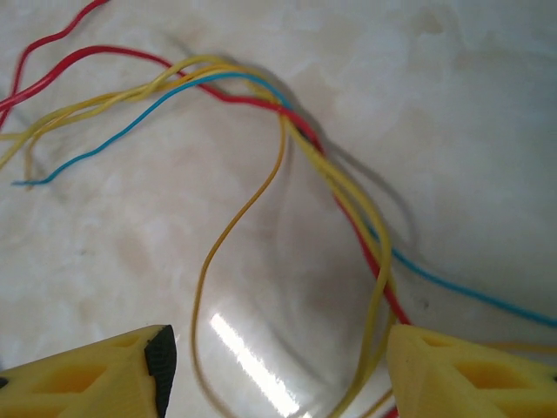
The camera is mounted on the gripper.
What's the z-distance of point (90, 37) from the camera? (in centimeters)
19.3 cm.

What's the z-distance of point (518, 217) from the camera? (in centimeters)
11.9 cm.

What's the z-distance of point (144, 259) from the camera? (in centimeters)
16.3 cm.

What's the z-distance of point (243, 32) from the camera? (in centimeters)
16.3 cm.

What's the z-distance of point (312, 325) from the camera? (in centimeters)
13.5 cm.

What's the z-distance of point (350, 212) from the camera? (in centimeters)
13.3 cm.

